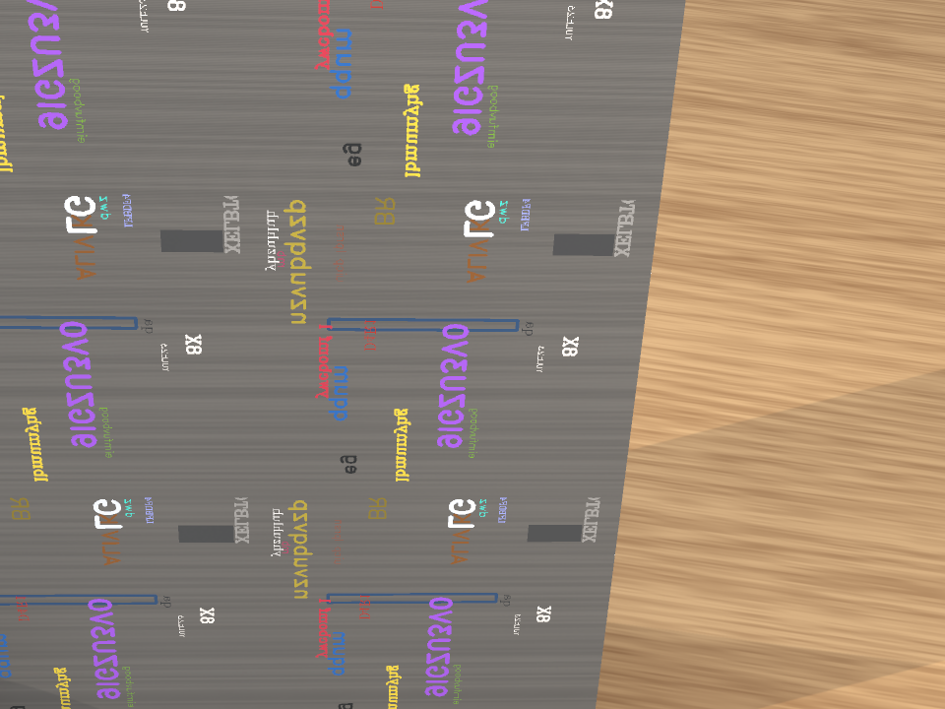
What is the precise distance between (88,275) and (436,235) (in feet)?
0.269

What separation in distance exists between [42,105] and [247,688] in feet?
0.620

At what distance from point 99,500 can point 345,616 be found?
0.076 meters

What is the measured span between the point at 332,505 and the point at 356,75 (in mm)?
126

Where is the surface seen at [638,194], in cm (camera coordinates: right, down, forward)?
(3.8, -3.7, 43.6)

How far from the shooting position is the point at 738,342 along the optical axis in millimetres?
717

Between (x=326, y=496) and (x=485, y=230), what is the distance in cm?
9.0

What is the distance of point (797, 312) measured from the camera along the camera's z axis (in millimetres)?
735

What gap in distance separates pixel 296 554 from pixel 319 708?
0.195 ft

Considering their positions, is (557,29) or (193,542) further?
(193,542)

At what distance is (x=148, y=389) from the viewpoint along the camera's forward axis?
0.462 metres

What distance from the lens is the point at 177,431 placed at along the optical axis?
0.470m

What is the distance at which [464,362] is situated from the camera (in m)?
0.462

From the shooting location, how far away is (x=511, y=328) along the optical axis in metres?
0.457

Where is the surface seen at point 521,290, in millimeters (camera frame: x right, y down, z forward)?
(12, -15, 450)

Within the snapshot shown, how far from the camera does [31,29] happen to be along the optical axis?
1.319ft

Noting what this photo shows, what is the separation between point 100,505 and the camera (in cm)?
48.4

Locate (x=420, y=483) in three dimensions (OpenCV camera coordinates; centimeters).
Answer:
(-1.3, 3.3, 48.5)

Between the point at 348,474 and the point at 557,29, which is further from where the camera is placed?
the point at 348,474

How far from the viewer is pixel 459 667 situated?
1.728ft
